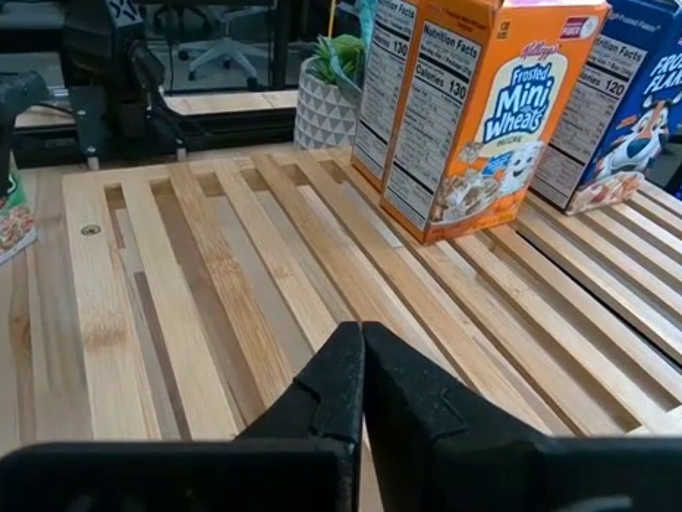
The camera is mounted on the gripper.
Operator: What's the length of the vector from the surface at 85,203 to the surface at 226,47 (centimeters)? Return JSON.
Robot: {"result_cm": 344.6}
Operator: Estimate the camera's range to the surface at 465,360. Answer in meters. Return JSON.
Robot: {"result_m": 0.205}
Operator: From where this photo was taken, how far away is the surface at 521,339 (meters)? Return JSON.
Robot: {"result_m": 0.222}
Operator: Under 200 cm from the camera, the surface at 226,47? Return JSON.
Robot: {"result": false}
